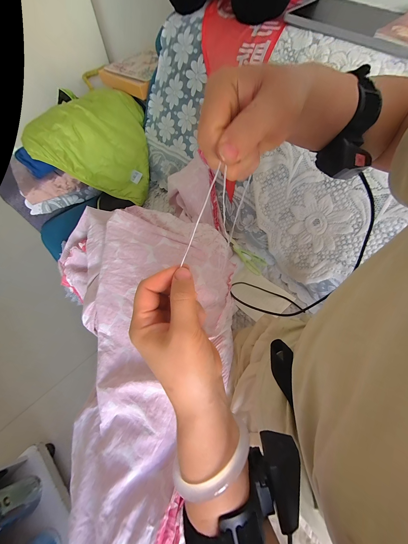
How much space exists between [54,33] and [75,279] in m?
1.690

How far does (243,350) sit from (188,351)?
311mm

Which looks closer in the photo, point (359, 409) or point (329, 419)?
point (359, 409)

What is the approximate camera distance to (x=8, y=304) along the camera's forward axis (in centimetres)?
124.8

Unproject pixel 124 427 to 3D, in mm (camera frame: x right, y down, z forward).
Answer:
(-134, 263, 340)

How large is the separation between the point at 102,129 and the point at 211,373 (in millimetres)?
896

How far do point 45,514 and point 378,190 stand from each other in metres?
1.234

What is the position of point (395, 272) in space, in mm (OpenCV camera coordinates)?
(177, 0, 187)

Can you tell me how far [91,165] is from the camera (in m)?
0.739

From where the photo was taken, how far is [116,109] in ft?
2.477

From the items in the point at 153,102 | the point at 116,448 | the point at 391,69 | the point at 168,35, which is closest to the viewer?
the point at 116,448

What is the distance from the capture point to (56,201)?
0.773m

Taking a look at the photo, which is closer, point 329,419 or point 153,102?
point 329,419

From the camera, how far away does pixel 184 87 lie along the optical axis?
62.8 cm

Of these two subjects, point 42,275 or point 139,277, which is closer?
point 139,277

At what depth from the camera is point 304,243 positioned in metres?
0.537

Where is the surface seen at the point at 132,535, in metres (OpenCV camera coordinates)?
(-0.098, 0.359, 0.275)

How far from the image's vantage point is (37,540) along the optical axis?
0.556m

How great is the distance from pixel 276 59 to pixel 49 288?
64.87 inches

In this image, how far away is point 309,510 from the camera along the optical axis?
0.809 ft

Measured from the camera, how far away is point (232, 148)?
14.1 cm

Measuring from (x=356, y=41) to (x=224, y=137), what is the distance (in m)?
0.521

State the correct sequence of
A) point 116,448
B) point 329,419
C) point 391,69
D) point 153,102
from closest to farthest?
1. point 329,419
2. point 116,448
3. point 391,69
4. point 153,102
